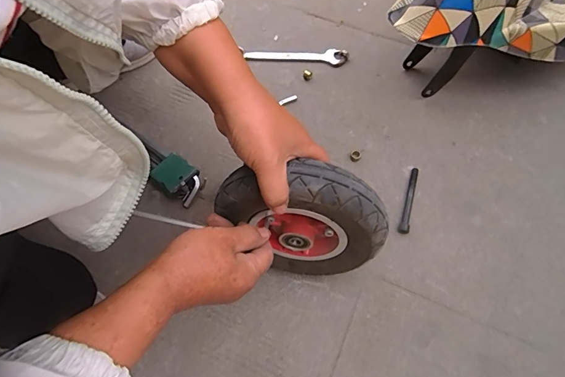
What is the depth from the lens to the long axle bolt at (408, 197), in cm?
51.4
